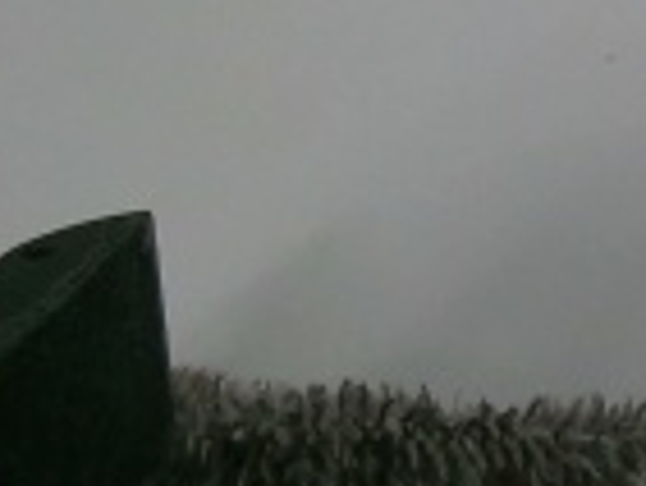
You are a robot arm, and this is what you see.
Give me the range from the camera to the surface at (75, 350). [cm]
The depth is 8.4 cm.
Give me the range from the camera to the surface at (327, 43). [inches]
Around 6.8 in.
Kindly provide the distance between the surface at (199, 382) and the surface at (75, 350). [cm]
That's roughly 6.1 cm.
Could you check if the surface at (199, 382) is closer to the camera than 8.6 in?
yes
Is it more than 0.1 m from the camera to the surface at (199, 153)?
yes
